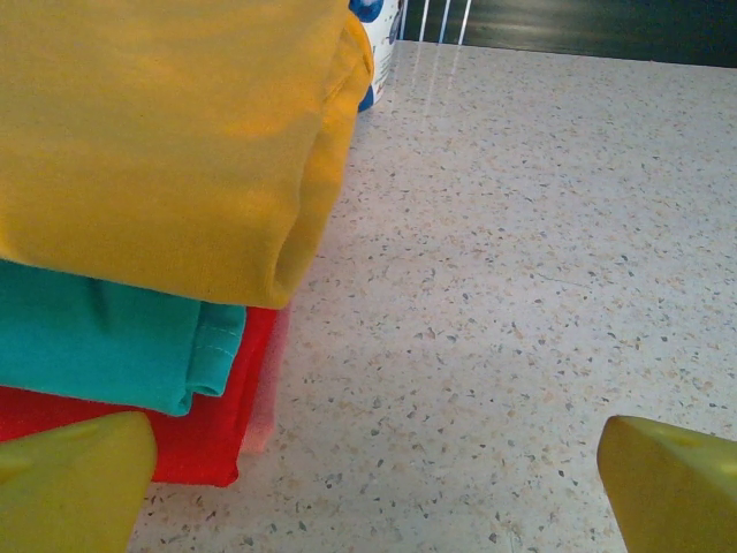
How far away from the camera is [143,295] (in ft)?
0.385

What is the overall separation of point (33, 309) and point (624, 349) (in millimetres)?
223

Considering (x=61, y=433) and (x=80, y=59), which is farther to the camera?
(x=80, y=59)

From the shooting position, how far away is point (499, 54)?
15.97 inches

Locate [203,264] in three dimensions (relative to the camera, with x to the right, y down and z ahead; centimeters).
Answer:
(-3.4, -0.2, 9.1)

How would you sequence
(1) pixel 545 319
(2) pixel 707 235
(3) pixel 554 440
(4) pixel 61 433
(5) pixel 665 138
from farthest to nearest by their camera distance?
(5) pixel 665 138 > (2) pixel 707 235 > (1) pixel 545 319 > (3) pixel 554 440 > (4) pixel 61 433

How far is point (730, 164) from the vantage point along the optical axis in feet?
1.038

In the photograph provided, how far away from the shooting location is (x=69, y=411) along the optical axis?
127 millimetres

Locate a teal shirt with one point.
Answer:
[105, 340]

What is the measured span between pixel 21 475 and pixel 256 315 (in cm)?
8.5

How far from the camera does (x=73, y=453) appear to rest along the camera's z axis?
0.239ft

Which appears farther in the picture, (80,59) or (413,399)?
(413,399)

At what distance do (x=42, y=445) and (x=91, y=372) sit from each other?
0.042 meters

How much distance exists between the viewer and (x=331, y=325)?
0.197 meters

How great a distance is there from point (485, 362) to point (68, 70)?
0.175 m

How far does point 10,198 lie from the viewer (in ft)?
0.282

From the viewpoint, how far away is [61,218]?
0.088 meters

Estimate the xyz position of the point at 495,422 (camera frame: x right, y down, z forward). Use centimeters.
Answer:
(5.0, 5.7, 17.4)

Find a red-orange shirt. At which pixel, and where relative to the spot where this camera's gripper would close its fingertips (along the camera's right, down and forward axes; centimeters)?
(218,422), offset (-4.5, 0.9, 3.8)

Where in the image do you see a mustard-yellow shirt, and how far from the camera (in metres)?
(161, 126), 0.108 metres
